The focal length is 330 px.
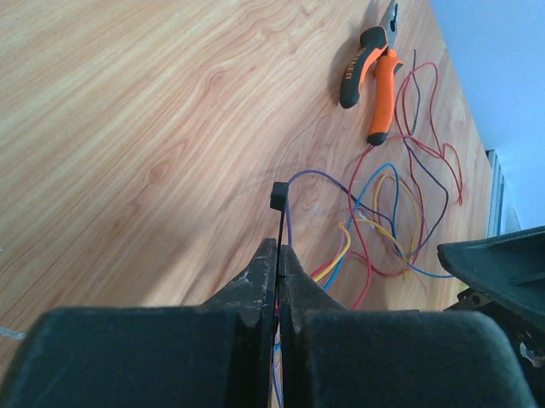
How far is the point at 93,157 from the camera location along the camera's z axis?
0.129 m

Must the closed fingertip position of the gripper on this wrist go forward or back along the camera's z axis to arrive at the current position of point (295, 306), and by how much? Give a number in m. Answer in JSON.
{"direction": "back", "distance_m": 0.071}

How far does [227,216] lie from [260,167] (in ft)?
0.123

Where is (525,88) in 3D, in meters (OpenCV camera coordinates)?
(0.421, -0.201, 0.557)

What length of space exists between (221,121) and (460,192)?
0.403m

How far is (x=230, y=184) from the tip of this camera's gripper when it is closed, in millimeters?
48

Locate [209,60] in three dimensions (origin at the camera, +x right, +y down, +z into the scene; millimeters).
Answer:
(-36, -78, 175)

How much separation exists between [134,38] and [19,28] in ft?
0.139

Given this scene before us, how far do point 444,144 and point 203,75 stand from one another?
36.6 centimetres

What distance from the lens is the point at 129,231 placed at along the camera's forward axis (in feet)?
0.448

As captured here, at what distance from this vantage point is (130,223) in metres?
0.137

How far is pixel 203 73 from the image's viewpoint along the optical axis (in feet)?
0.564

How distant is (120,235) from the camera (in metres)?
0.134

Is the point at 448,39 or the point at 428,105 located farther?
the point at 448,39

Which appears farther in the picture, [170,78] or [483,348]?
[170,78]

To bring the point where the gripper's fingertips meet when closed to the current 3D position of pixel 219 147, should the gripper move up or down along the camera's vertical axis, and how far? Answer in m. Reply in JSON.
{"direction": "up", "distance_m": 0.050}

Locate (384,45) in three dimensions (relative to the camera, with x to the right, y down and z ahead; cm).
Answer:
(9.2, -13.9, 28.4)

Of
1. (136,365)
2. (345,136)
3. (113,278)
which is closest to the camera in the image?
(136,365)

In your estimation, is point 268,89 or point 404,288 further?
point 404,288

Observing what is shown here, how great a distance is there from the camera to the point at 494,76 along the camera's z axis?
0.560 m

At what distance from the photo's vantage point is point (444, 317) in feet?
0.112

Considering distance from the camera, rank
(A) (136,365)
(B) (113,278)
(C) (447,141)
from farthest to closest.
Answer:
(C) (447,141), (B) (113,278), (A) (136,365)

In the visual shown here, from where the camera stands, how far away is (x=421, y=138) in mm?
378

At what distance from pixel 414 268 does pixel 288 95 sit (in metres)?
0.213

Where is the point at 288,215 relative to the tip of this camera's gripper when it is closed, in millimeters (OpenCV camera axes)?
(7, -13, 56)

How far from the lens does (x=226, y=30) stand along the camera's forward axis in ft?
0.610

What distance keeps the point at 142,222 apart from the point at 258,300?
8.0cm
